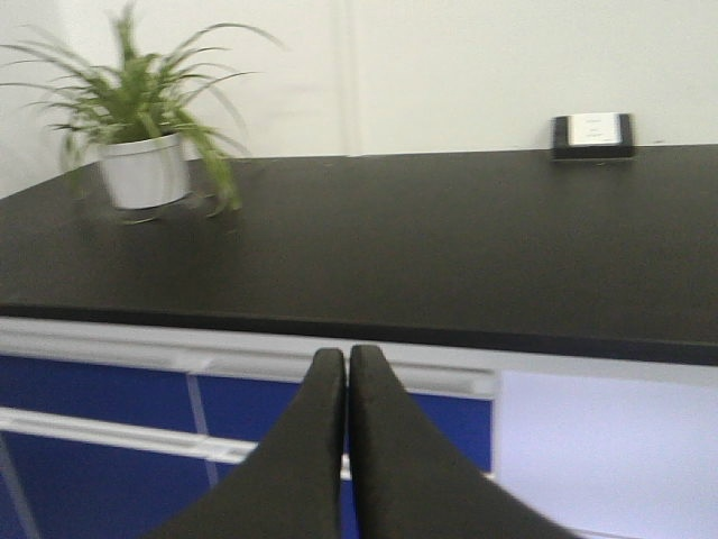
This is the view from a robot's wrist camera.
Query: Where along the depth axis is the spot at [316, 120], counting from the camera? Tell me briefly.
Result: Approximately 1.28 metres.
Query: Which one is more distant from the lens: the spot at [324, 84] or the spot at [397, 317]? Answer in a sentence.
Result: The farther one is the spot at [324, 84].
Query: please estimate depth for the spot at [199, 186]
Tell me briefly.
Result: Maybe 1.14 metres.
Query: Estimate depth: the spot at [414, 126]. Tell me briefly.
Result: About 1.22 metres from the camera.
